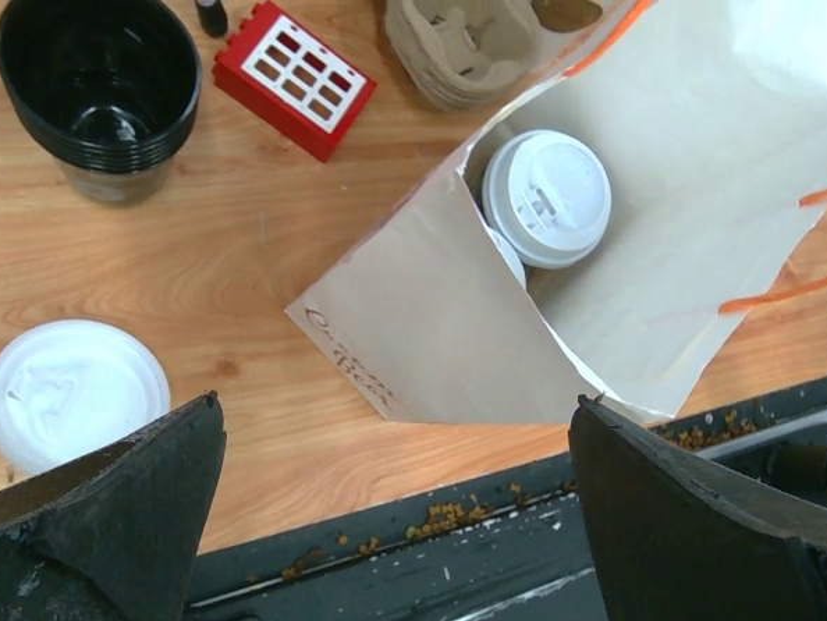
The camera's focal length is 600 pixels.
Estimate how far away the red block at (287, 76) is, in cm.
39.6
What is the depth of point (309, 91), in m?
0.420
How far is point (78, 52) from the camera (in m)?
0.321
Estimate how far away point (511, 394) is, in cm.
25.1
